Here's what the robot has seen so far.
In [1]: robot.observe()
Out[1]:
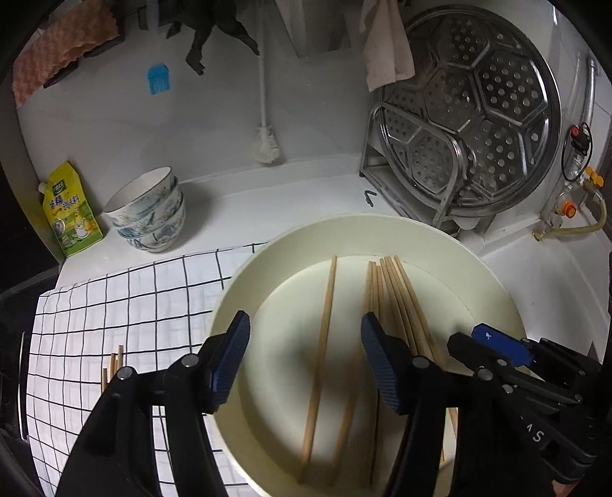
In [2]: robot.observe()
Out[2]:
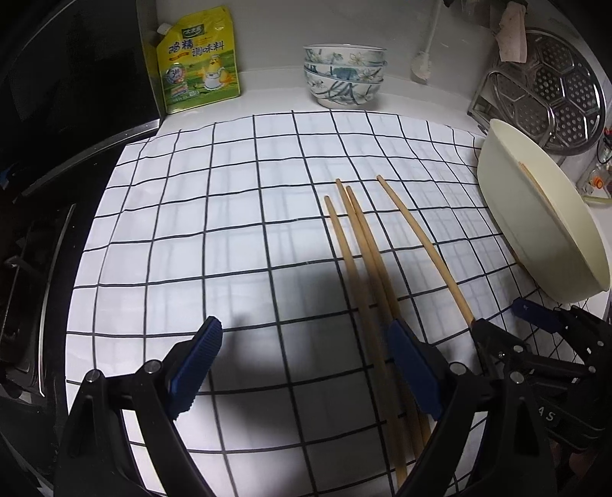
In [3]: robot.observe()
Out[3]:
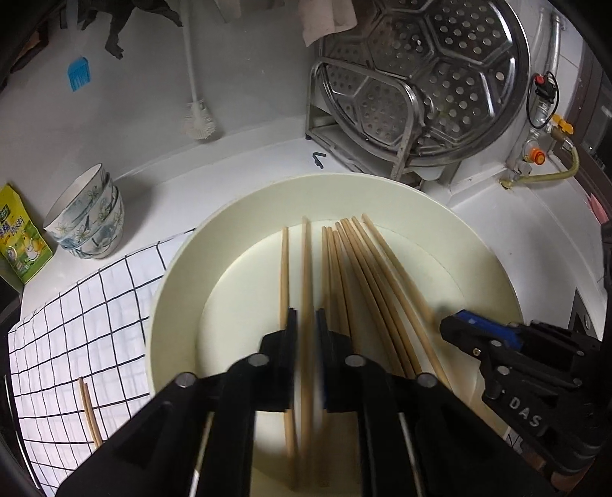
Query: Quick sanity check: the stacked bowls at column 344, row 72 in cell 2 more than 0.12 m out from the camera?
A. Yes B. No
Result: A
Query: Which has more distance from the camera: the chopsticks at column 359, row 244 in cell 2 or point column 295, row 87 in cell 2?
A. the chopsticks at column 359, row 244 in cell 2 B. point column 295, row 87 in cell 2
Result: B
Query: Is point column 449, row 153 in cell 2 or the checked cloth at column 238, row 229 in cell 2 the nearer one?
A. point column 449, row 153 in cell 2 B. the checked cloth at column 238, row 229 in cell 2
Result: B
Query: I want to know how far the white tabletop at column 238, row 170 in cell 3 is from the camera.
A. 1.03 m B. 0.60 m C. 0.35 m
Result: C
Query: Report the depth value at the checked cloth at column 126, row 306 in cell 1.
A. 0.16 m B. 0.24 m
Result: B
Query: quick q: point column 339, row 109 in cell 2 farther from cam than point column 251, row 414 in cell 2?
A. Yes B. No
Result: A
